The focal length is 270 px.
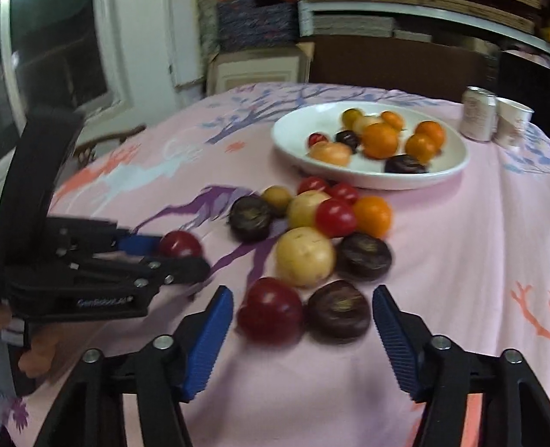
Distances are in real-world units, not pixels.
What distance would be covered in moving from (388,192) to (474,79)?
1.053 meters

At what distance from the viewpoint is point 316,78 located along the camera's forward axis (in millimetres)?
1156

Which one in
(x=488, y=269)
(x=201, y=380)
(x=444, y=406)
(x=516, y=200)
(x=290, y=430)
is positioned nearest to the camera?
(x=444, y=406)

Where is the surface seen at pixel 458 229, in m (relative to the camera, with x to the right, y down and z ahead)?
(0.168, 0.006, 0.204)

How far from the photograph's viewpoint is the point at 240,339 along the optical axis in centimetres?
16.0

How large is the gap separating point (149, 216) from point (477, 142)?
50.6 cm

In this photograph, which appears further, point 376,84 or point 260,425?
point 376,84

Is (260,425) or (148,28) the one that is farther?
(148,28)

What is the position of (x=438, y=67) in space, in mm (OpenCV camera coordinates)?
(681, -677, 839)

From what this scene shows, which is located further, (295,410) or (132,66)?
(132,66)

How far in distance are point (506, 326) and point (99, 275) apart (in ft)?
0.842

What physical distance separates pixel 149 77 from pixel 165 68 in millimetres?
118

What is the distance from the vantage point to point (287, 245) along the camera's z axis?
18.0 centimetres

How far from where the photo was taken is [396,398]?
0.111 m

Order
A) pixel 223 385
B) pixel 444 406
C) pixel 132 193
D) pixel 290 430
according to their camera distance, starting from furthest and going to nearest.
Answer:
pixel 132 193
pixel 223 385
pixel 290 430
pixel 444 406

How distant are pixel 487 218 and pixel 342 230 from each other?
170 millimetres

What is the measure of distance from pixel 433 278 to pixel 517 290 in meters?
0.077

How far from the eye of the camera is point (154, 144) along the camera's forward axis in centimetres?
42.6

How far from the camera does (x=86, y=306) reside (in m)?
0.102

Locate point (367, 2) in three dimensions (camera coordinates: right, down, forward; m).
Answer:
(0.380, -0.994, 0.833)

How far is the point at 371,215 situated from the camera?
197mm

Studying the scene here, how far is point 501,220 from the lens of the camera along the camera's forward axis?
7.86 inches

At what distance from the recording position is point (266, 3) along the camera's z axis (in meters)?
1.176
